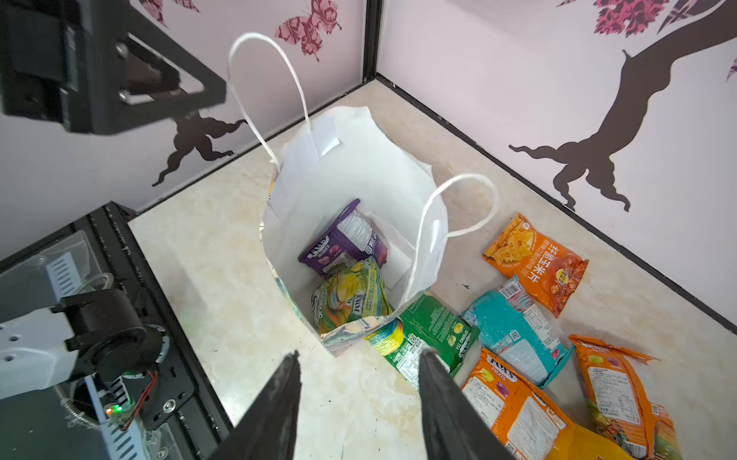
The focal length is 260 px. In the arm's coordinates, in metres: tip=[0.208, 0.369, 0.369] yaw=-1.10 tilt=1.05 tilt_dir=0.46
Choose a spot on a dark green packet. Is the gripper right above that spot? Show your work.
Dark green packet: at (428, 326)
Spot straight below the gripper: (350, 390)
Error right in the picture ≈ 0.123 m
Error up in the picture ≈ 0.079 m
Picture right, in the arm's axes = (cos(yaw), sin(yaw)) = (cos(-1.10), sin(-1.10)) = (0.454, -0.891)
Picture up, in the arm's axes = (-sin(yaw), cos(yaw)) = (0.891, 0.454)
Move = error right × picture right + error up × picture up = 0.123 × (0.454, -0.891) + 0.079 × (0.891, 0.454) = (0.126, -0.074) m
New position = tip + move = (0.208, 0.369) + (0.126, -0.074) = (0.334, 0.295) m
Distance to move = √(0.126² + (-0.074)²) = 0.146 m
Lined up (within 0.02 m)? 0.146 ≥ 0.02, so no
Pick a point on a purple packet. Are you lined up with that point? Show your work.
Purple packet: at (349, 243)
Spot straight below the gripper: (350, 390)
Error right in the picture ≈ -0.004 m
Error up in the picture ≈ 0.188 m
Picture right, in the arm's axes = (cos(yaw), sin(yaw)) = (cos(-1.10), sin(-1.10)) = (0.454, -0.891)
Picture up, in the arm's axes = (-sin(yaw), cos(yaw)) = (0.891, 0.454)
Move = error right × picture right + error up × picture up = -0.004 × (0.454, -0.891) + 0.188 × (0.891, 0.454) = (0.166, 0.089) m
New position = tip + move = (0.208, 0.369) + (0.166, 0.089) = (0.374, 0.458) m
Distance to move = √(0.166² + 0.089²) = 0.188 m
Lined up (within 0.02 m)? 0.188 ≥ 0.02, so no
